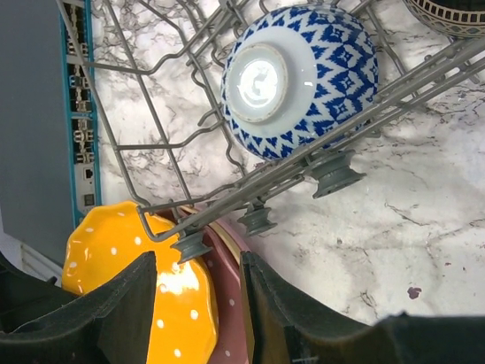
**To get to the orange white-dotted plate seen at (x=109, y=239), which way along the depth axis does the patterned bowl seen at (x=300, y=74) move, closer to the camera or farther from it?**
Farther

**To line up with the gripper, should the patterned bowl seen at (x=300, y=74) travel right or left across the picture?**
Left

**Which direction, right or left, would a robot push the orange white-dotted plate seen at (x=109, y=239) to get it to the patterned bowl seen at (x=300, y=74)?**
Right

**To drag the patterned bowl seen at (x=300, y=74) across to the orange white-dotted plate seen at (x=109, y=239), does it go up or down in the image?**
Down

